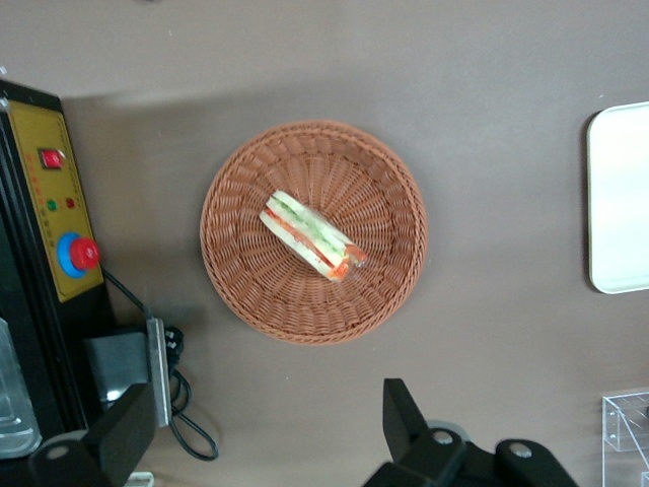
What does the basket measure across (meters)? No need to be exact.
Answer: 0.29 m.
Distance from the basket near (x=244, y=293) to the sandwich near (x=313, y=235) (meters)? No need to be exact.
Answer: 0.15 m.
From the camera, how far is the sandwich (meters)? No need to be exact.
Answer: 0.46 m.
